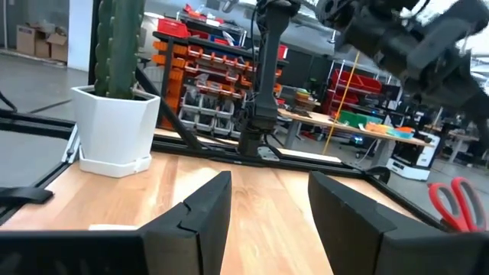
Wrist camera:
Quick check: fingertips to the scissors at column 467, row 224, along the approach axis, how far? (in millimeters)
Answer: Around 157 mm to go.
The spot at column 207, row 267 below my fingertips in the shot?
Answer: Yes.
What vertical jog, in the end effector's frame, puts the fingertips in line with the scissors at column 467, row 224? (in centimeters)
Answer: Shift 16 cm down.
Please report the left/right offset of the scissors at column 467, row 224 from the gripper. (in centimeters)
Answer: That's 27 cm right.
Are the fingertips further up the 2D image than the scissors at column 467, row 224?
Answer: Yes.
